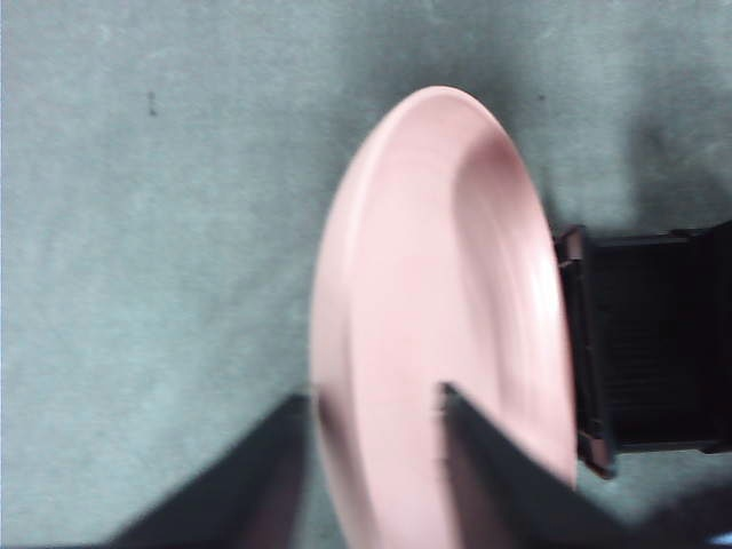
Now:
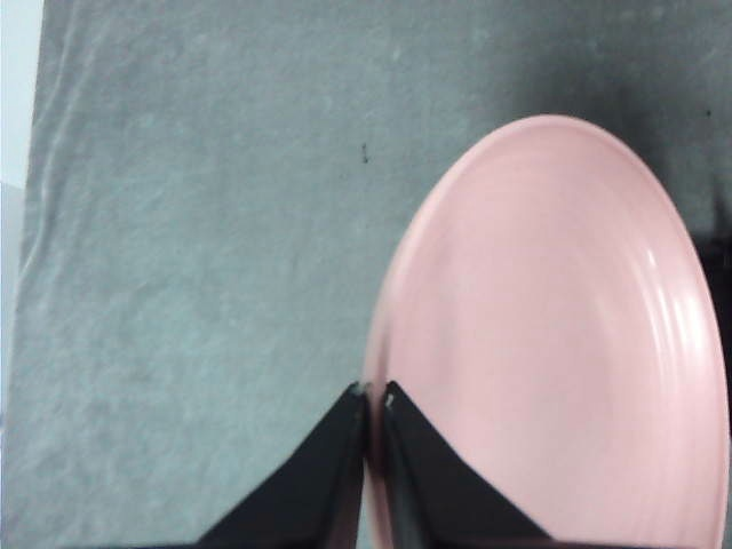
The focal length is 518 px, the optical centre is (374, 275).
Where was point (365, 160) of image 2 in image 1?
[152, 113]
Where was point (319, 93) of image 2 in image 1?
[92, 18]
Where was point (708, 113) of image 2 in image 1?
[541, 98]
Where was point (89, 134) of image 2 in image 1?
out of view
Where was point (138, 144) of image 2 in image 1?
out of view
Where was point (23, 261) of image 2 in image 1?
out of view
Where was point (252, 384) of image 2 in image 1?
out of view
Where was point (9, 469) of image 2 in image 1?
out of view
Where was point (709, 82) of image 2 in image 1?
[545, 64]
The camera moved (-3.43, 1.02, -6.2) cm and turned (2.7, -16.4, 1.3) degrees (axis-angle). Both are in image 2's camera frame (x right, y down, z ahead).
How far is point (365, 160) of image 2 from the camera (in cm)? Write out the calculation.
Match in image 1: (152, 113)
Lens distortion: small
Without the rotation = (152, 113) rotated by (-2.7, 16.4, -1.3) degrees = (311, 154)
Disparity in x = 311 - 365 = -54 px
Pixels from centre = 311 - 374 = -63 px
Depth = (focal length * move right - pixels from centre * move ahead) / disparity = (518 * (-3.43) - (-63) * (-6.2)) / (-54) = (-1776.74 - 390.6) / (-54) = -2167.34 / (-54) = 40.1 cm
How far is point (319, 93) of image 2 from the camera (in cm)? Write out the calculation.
Match in image 1: (92, 18)
Lens distortion: small
Without the rotation = (92, 18) rotated by (-2.7, 16.4, -1.3) degrees = (261, 76)
Disparity in x = 261 - 319 = -58 px
Pixels from centre = 261 - 374 = -113 px
Depth = (focal length * move right - pixels from centre * move ahead) / disparity = (518 * (-3.43) - (-113) * (-6.2)) / (-58) = (-1776.74 - 700.6) / (-58) = -2477.34 / (-58) = 42.7 cm
